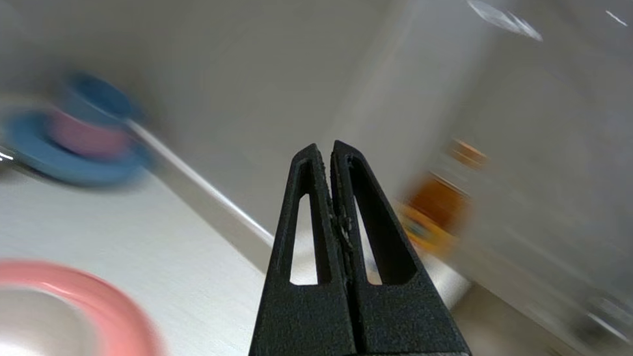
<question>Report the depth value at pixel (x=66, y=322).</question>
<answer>299 millimetres</answer>
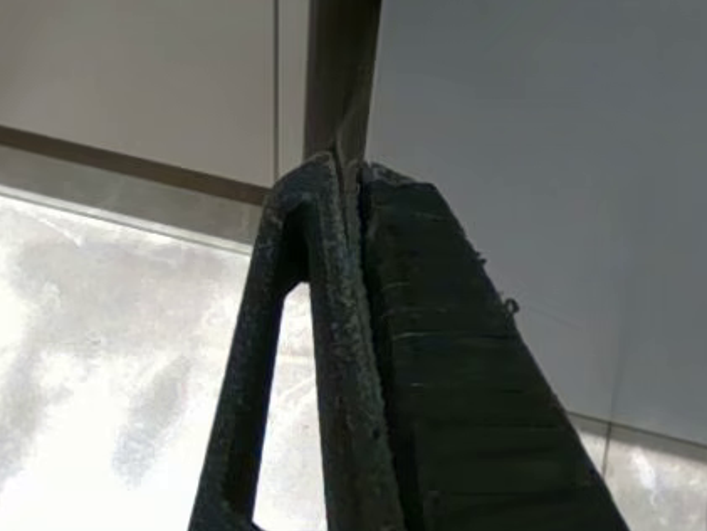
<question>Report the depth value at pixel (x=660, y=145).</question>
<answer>512 millimetres</answer>
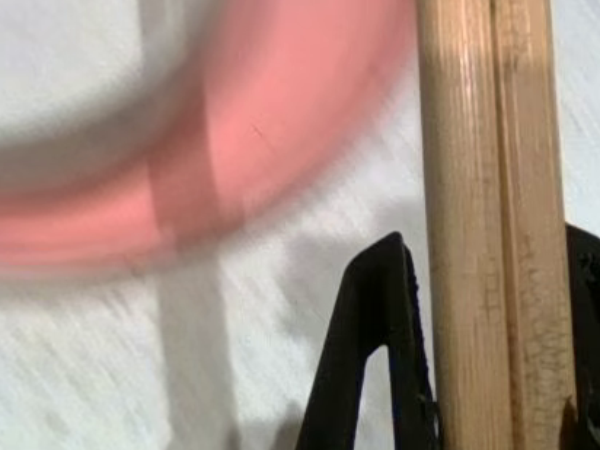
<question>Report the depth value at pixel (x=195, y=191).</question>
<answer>265 millimetres</answer>
